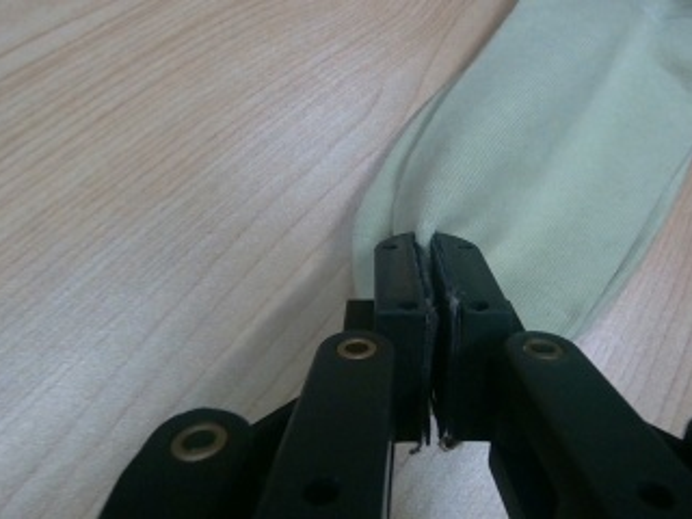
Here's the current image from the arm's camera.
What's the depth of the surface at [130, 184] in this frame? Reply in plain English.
The camera sees the surface at [130, 184] at a depth of 131 millimetres.
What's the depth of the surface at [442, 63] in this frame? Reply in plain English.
The camera sees the surface at [442, 63] at a depth of 154 millimetres.
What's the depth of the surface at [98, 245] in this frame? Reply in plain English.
The camera sees the surface at [98, 245] at a depth of 125 millimetres.
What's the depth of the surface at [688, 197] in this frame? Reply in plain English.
The camera sees the surface at [688, 197] at a depth of 143 millimetres.
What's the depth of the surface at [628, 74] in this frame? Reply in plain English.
The camera sees the surface at [628, 74] at a depth of 148 millimetres.
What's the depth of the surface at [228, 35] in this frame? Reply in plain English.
The camera sees the surface at [228, 35] at a depth of 150 millimetres.
